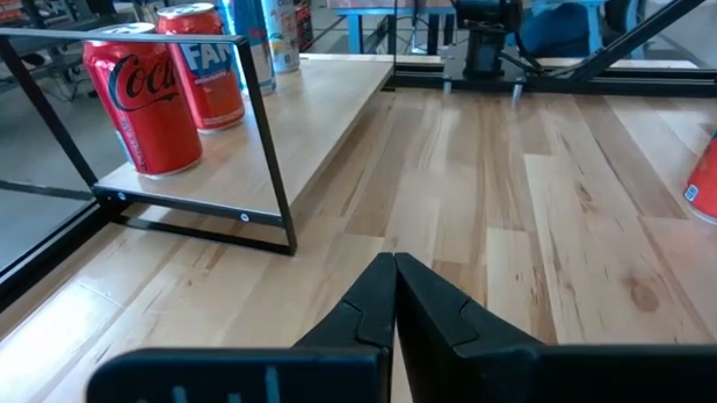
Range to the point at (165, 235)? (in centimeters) About 35.6 cm from the camera.
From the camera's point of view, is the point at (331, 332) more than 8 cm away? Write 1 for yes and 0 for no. 0
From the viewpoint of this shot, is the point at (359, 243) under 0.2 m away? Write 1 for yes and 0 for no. 0
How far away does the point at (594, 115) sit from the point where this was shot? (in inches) I'd say 20.4 in.
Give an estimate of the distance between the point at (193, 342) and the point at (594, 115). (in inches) About 21.9 in apart.
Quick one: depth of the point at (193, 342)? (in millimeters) About 261 mm.
